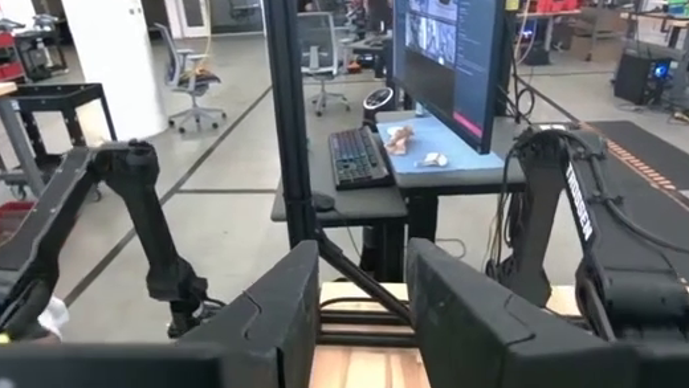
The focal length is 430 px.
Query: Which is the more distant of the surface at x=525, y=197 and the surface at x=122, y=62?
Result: surface at x=122, y=62
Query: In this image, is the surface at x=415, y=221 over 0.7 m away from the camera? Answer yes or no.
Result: Yes
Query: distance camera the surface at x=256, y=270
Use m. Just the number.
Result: 2.39
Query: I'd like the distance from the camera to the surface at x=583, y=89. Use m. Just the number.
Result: 5.24
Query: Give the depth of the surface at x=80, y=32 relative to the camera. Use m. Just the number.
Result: 3.48
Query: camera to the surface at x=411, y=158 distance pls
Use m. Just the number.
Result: 1.20
